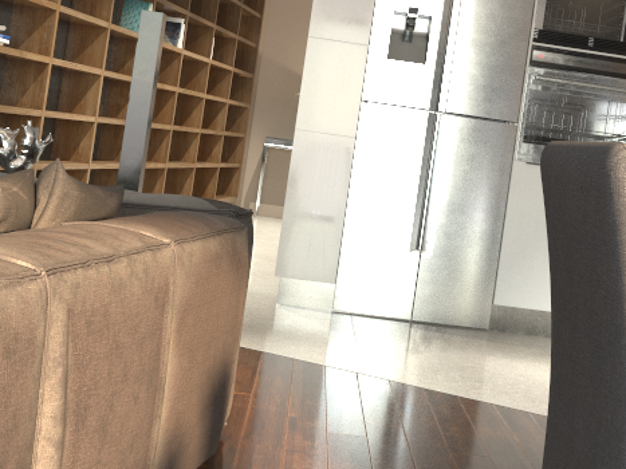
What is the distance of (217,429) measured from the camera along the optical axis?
3.26m

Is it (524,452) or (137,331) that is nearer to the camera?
(137,331)

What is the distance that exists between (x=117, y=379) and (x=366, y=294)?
168 inches

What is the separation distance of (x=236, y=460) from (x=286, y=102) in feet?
32.4

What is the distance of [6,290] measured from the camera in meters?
1.82

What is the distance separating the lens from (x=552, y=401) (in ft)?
4.53

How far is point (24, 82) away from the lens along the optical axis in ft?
23.6

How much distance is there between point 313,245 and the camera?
648 cm

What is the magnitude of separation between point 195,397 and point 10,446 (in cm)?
106

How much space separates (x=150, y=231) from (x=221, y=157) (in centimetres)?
1006

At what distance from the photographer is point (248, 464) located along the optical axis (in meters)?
3.39

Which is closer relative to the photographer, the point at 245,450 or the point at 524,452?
the point at 245,450

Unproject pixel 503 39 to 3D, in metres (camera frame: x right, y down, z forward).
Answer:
(1.05, -1.07, 6.38)

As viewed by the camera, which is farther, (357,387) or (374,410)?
(357,387)

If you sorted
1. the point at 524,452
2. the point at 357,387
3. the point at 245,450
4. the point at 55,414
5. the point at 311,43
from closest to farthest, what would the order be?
the point at 55,414 → the point at 245,450 → the point at 524,452 → the point at 357,387 → the point at 311,43

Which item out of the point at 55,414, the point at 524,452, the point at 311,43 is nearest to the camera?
the point at 55,414

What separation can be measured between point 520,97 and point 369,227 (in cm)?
110

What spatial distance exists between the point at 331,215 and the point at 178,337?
3791mm

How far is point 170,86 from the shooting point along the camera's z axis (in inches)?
382

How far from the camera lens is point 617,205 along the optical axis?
41.5 inches

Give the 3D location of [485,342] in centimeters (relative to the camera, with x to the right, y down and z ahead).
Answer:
(90, 56, 610)

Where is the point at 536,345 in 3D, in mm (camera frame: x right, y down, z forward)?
(1188, 588, 6236)

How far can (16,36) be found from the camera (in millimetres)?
7190
